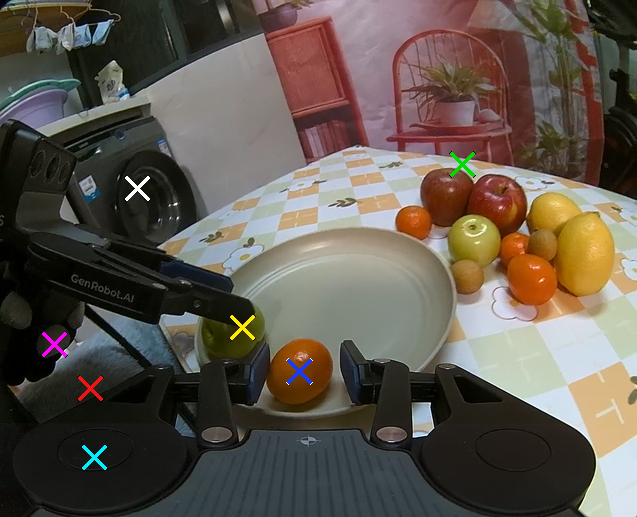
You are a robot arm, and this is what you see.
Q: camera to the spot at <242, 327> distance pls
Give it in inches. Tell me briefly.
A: Depth: 7.4 in.
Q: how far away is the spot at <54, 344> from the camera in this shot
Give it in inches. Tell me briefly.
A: I'd estimate 5.5 in.
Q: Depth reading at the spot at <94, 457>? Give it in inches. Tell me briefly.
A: Close to 1.5 in.
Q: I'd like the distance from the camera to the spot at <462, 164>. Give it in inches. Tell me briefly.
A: Approximately 17.0 in.
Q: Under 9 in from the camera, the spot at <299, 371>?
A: Yes.
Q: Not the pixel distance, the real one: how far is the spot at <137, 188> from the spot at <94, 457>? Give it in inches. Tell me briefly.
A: Approximately 49.6 in.
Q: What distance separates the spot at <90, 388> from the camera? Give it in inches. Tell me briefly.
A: It's 8.5 in away.
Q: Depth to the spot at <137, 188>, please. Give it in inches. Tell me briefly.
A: Maybe 41.0 in.
